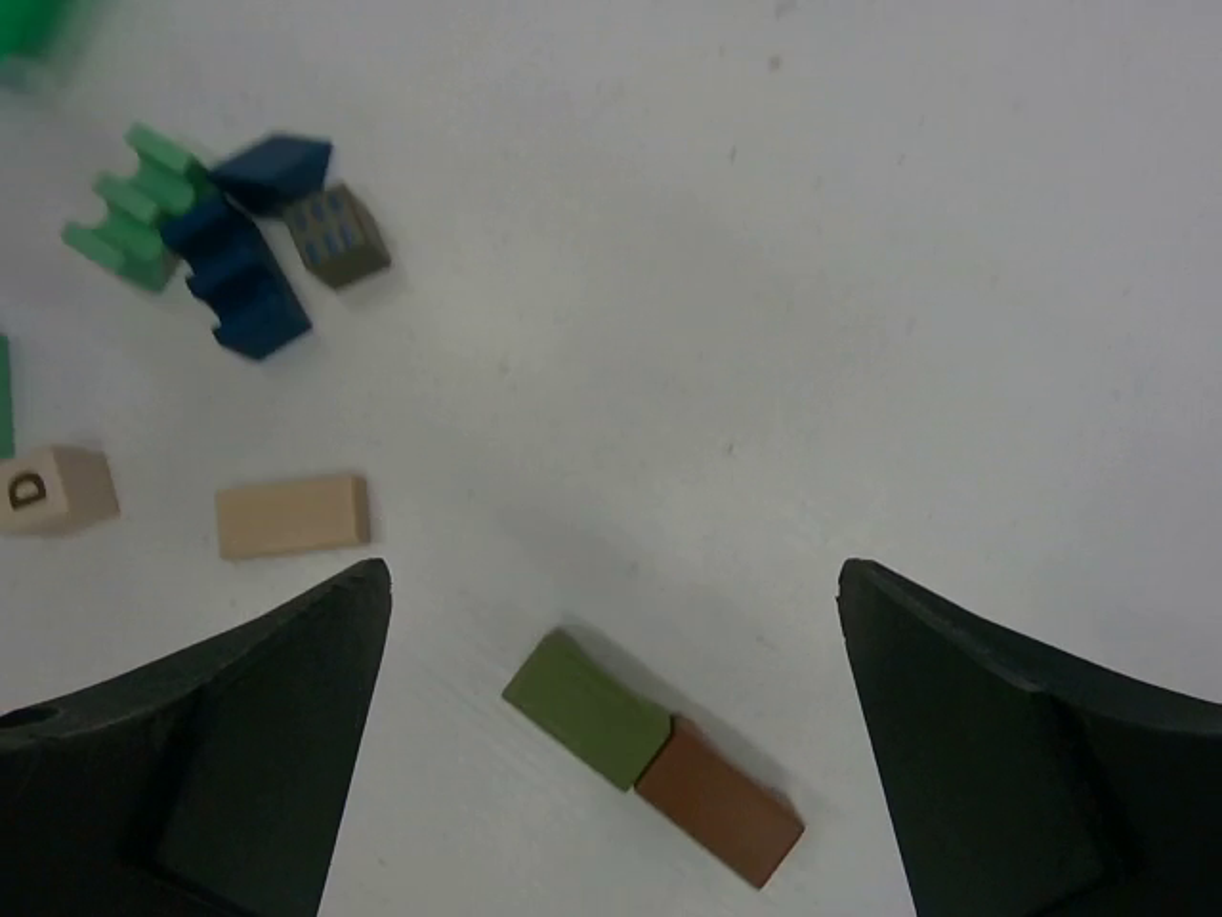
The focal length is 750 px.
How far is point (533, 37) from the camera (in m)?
0.328
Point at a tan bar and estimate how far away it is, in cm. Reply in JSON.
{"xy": [291, 514], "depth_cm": 30.4}
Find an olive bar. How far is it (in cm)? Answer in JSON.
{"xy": [587, 709], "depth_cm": 27.5}
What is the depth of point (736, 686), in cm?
30.3
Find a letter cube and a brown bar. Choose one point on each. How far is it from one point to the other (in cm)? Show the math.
Letter cube: at (52, 491), depth ≈ 29.3 cm
Brown bar: at (716, 809), depth ≈ 27.2 cm
Offset in the image plane ≈ 28.4 cm
Depth offset = 29.3 - 27.2 = 2.1 cm
Straight-line distance = √(offset in the image plane² + depth offset²) = √(28.4² + 2.1²) = 28.5 cm
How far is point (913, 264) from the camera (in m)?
0.313
